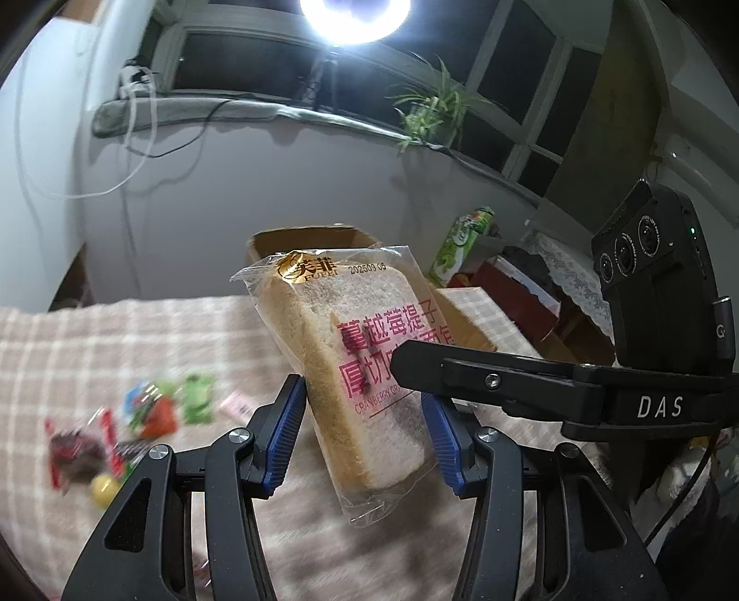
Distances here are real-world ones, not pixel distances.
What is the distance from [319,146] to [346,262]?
0.538 metres

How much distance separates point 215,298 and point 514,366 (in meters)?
0.288

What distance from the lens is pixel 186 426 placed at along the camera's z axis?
0.552ft

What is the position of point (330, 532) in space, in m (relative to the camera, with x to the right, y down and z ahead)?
(-0.023, 0.152, 0.147)

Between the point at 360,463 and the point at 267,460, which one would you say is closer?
the point at 267,460

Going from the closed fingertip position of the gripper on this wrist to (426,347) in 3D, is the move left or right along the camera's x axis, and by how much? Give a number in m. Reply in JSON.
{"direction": "right", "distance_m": 0.023}

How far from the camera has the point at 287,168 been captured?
561 mm

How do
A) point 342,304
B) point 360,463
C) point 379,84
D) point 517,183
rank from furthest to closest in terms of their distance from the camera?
point 517,183, point 379,84, point 342,304, point 360,463

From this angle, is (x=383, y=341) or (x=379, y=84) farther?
(x=379, y=84)

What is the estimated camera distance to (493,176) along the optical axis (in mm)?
818

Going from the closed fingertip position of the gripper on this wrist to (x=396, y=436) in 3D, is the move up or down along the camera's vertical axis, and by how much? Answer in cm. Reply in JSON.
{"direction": "down", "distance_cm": 2.2}

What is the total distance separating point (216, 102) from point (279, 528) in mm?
644

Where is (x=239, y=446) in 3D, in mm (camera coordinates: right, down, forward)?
(-34, 39, 67)

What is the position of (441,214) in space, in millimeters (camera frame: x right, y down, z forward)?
(243, -293, 846)

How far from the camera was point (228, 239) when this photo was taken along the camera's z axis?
2.001 ft

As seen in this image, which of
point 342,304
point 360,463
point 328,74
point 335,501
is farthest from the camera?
point 328,74

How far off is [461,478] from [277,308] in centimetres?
9.9

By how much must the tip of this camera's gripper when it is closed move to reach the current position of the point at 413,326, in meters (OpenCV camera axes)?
(0.026, -0.025, 0.017)

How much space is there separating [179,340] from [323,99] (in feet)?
1.964

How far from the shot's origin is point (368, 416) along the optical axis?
0.112 metres

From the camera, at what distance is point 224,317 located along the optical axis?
0.864ft

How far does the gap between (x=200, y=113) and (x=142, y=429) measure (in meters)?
0.552

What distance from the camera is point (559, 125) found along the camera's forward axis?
1.409 meters

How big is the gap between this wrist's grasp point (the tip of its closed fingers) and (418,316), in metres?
0.048

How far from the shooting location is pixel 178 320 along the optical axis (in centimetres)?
23.7

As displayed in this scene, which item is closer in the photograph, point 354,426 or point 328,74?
point 354,426

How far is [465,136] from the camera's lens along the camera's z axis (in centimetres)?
146.7
